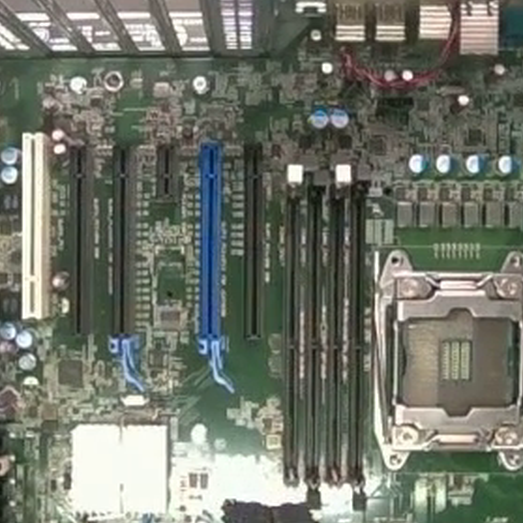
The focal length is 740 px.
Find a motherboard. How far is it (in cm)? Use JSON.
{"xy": [276, 280], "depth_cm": 35.0}
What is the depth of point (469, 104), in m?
0.346
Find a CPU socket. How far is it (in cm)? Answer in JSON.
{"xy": [460, 385], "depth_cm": 34.7}
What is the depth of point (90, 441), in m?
0.350
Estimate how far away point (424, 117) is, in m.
0.348
